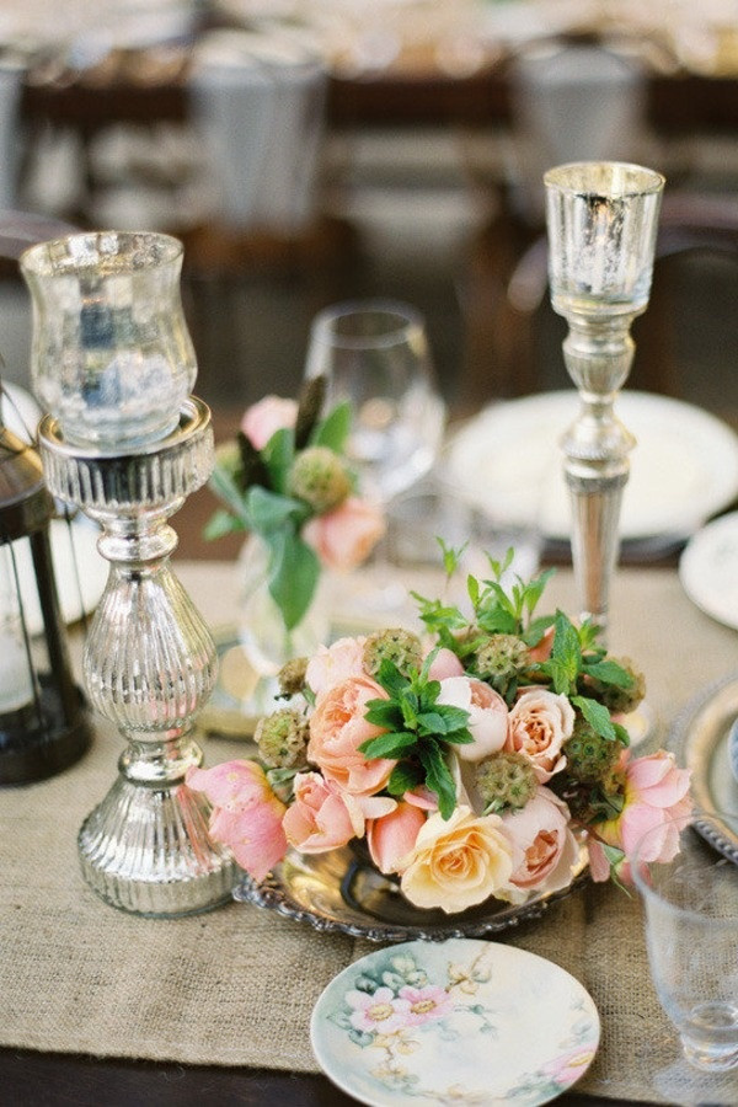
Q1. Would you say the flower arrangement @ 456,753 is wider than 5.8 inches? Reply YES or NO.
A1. YES.

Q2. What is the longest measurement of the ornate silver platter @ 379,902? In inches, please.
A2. It's 6.9 inches long.

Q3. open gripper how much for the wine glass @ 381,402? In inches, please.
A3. Around 2.9 inches across.

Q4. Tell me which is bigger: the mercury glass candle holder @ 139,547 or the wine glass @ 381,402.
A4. That would be the mercury glass candle holder.

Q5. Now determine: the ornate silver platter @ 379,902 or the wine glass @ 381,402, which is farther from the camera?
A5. That would be the wine glass.

